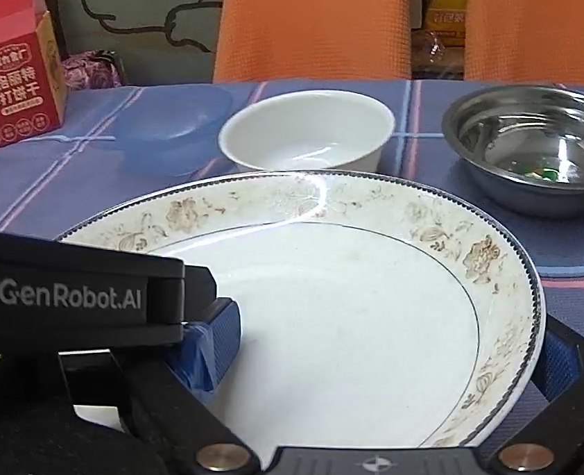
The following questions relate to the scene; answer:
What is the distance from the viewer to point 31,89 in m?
0.48

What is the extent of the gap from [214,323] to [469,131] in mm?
275

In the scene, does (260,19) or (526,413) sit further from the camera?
(260,19)

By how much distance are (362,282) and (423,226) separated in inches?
1.10

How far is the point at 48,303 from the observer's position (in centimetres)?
7.5

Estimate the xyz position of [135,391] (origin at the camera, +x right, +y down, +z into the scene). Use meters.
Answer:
(-0.026, 0.025, 0.079)

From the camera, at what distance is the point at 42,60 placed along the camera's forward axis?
471 mm

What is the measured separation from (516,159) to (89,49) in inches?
66.10

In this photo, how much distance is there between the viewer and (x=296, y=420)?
0.13 m

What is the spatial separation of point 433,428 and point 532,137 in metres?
0.29

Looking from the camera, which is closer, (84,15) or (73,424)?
(73,424)

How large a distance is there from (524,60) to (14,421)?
934 mm

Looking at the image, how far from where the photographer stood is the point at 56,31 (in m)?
1.55

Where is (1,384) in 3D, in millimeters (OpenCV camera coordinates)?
(-51, 26, 77)

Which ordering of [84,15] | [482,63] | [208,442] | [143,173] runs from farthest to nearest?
[84,15] → [482,63] → [143,173] → [208,442]

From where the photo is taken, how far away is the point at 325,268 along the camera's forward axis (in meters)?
0.18

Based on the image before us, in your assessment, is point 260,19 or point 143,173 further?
point 260,19

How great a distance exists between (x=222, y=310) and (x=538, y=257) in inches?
8.39

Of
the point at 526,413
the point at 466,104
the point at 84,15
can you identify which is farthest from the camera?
the point at 84,15

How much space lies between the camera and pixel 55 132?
509 mm

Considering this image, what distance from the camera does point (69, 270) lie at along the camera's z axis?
78 millimetres

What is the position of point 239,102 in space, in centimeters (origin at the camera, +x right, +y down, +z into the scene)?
(-5.4, -13.1, 49.9)

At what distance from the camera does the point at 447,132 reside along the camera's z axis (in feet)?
1.03
